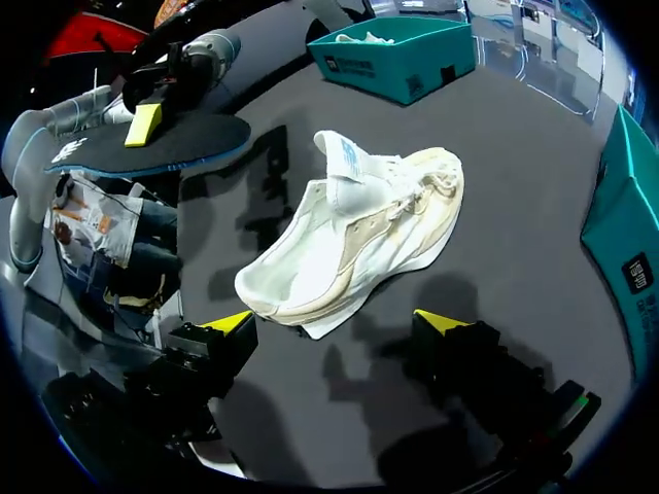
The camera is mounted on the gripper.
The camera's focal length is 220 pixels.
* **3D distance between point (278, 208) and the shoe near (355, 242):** 23.4 centimetres.
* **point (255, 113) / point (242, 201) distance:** 41.9 centimetres.
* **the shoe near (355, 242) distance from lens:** 16.7 centimetres.
